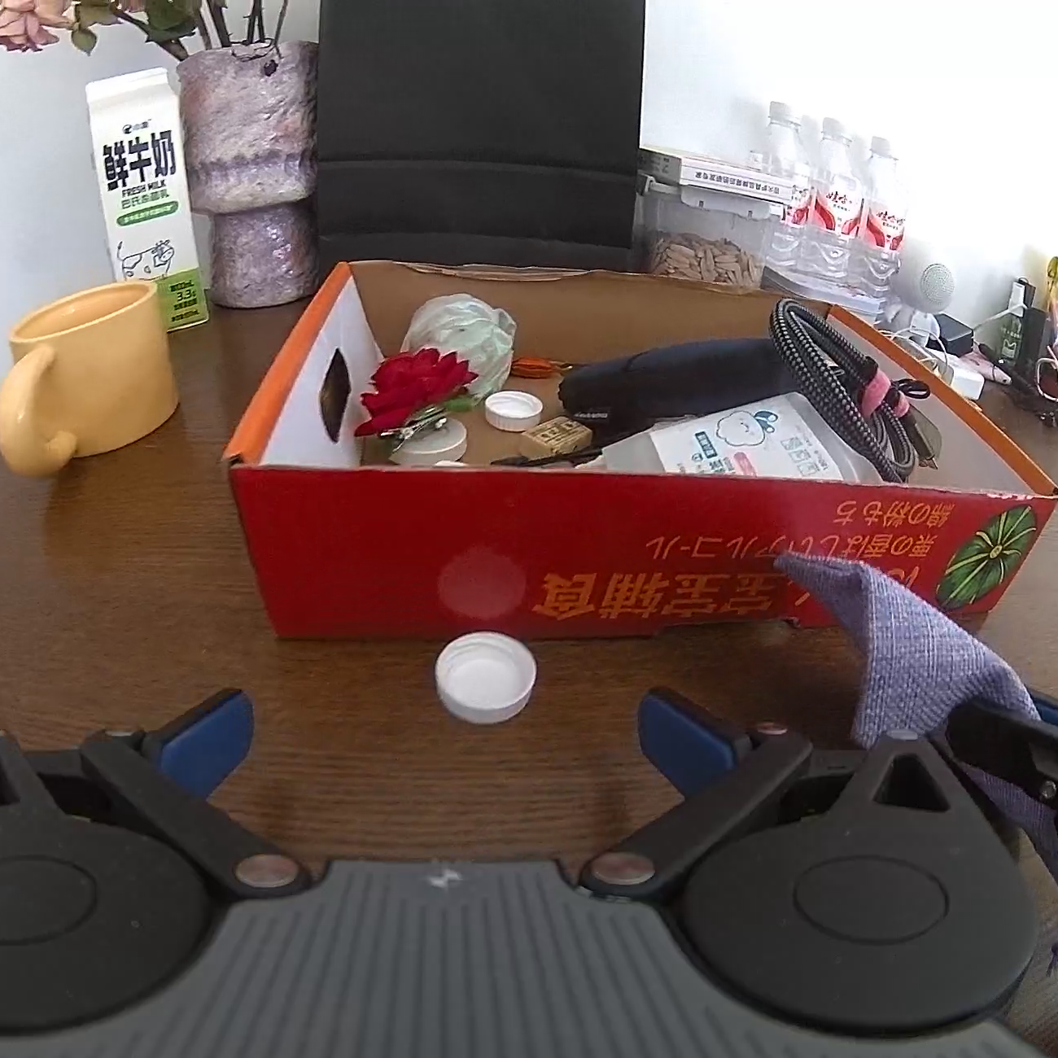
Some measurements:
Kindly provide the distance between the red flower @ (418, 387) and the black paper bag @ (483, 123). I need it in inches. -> In the real scene, the red flower @ (418, 387) and the black paper bag @ (483, 123) are separated by 11 inches, point to point.
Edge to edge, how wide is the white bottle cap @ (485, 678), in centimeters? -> The breadth of the white bottle cap @ (485, 678) is about 3 centimeters.
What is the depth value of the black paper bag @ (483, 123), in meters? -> The black paper bag @ (483, 123) appears at a camera distance of 0.38 meters.
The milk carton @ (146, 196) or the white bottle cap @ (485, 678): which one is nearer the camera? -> Looking at the milk carton @ (146, 196) and the white bottle cap @ (485, 678), the camera sits closer to the white bottle cap.
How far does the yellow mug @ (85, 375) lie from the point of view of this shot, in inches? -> Measured from the camera, the yellow mug @ (85, 375) is 11 inches away.
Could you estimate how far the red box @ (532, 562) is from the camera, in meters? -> The depth of the red box @ (532, 562) is 0.17 meters.
